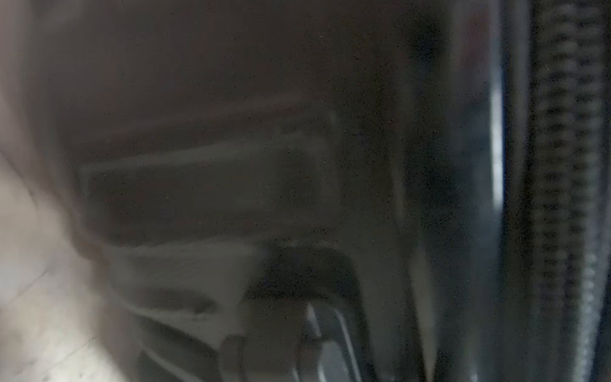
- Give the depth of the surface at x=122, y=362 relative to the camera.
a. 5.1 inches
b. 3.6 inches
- a
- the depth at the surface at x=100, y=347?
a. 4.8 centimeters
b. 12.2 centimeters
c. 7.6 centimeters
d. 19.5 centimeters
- b
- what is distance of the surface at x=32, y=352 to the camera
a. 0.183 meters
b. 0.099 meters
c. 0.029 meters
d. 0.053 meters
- b
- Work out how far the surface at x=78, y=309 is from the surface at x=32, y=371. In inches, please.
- 0.8 inches
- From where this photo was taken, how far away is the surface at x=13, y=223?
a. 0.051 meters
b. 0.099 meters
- b
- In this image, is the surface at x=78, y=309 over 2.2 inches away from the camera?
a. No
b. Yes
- b
